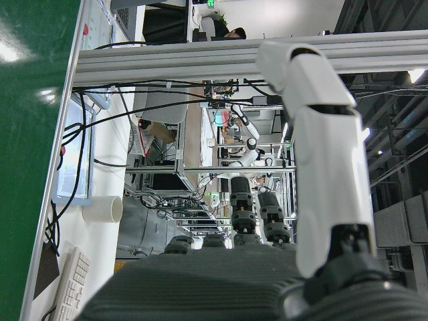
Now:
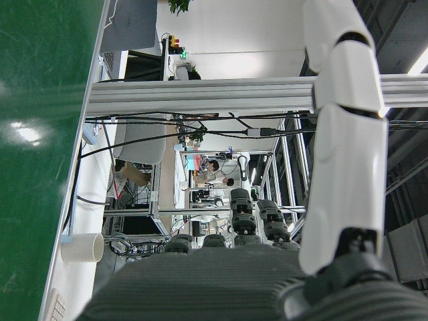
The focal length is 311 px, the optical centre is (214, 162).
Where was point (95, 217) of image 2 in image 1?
[116, 179]
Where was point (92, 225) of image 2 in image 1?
[113, 186]
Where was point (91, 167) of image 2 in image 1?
[109, 130]
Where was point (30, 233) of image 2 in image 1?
[6, 221]
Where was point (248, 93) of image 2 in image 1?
[253, 57]
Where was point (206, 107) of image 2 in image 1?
[207, 73]
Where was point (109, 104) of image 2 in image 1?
[107, 73]
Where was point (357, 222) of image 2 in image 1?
moved
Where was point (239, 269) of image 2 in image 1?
on the gripper
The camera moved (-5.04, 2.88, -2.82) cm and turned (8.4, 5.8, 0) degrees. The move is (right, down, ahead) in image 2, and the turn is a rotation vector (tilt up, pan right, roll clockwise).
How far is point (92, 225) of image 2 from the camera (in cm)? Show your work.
Match in image 1: (113, 186)
Lens distortion: small
Without the rotation = (113, 186) rotated by (-8.4, -5.8, 0) degrees = (74, 235)
Parallax in x = 74 - 92 = -18 px
Pixels from centre = 74 - 214 = -140 px
Depth = (focal length · move right - pixels from centre · move ahead) / parallax = (311 · (-5.04) - (-140) · (-2.82)) / (-18) = (-1567.44 - 394.8) / (-18) = -1962.24 / (-18) = 109.0 cm
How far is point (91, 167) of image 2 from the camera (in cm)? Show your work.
Match in image 1: (109, 130)
Lens distortion: small
Without the rotation = (109, 130) rotated by (-8.4, -5.8, 0) degrees = (73, 175)
Parallax in x = 73 - 91 = -18 px
Pixels from centre = 73 - 214 = -141 px
Depth = (focal length · move right - pixels from centre · move ahead) / parallax = (311 · (-5.04) - (-141) · (-2.82)) / (-18) = (-1567.44 - 397.62) / (-18) = -1965.06 / (-18) = 109.2 cm
